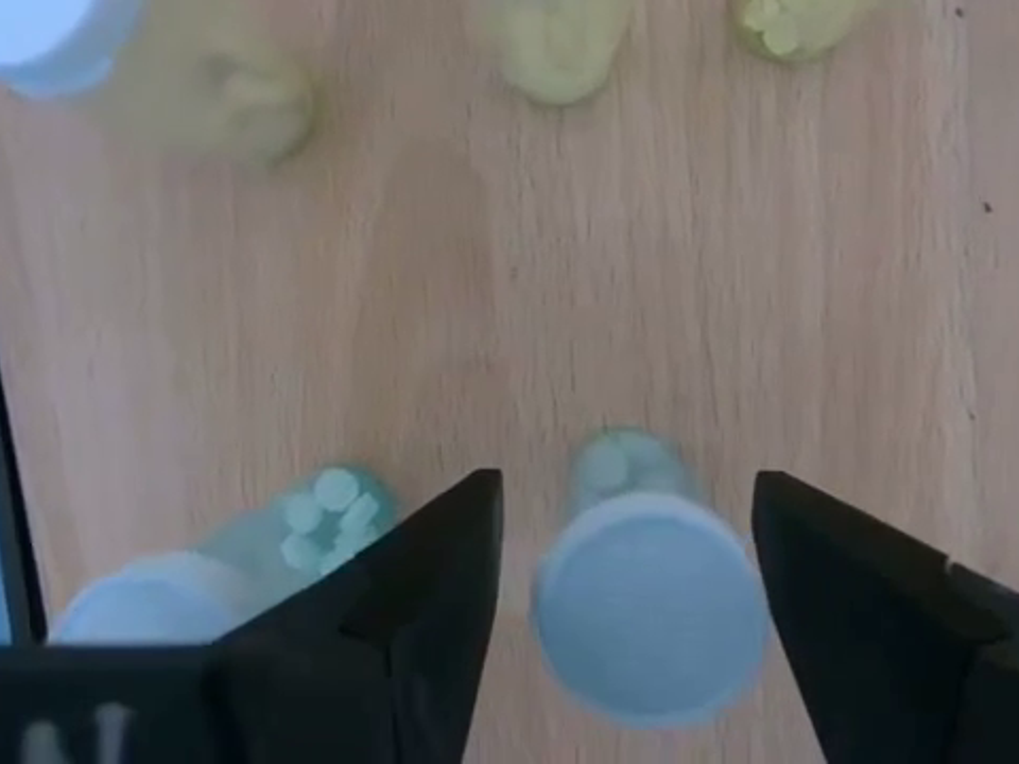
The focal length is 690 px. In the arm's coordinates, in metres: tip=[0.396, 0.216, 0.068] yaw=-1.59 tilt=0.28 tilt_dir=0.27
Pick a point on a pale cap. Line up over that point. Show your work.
Pale cap: at (644, 595)
Where the gripper would land: (638, 497)
Gap right in the picture ≈ 0.000 m
Gap up in the picture ≈ -0.002 m
Picture right, in the arm's axes = (cos(yaw), sin(yaw)) = (cos(-1.59), sin(-1.59)) = (-0.019, -1.000)
Picture up, in the arm's axes = (-sin(yaw), cos(yaw)) = (1.000, -0.019)
Move = gap right * picture right + gap up * picture up = 0.000 * (-0.019, -1.000) + (-0.002) * (1.000, -0.019) = (-0.002, 0.000) m
Goal = tip + move = (0.396, 0.216) + (-0.002, 0.000) = (0.394, 0.216) m
Length of the move = sqrt((-0.002)^2 + 0.000^2) = 0.002 m
Lined up already (within 0.02 m)? 0.002 < 0.02, so yes
